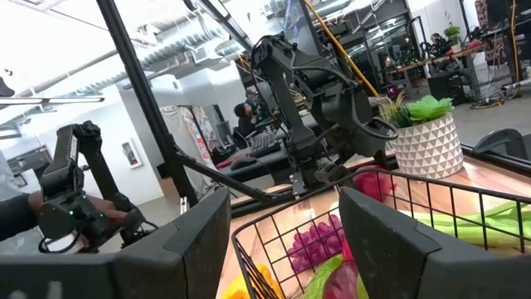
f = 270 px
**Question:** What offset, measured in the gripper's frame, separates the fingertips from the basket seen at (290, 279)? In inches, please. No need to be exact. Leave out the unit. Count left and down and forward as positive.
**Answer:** [-1, 12, 10]

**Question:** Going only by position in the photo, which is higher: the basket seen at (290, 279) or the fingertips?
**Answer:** the fingertips

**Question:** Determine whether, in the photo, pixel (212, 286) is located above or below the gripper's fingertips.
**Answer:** below

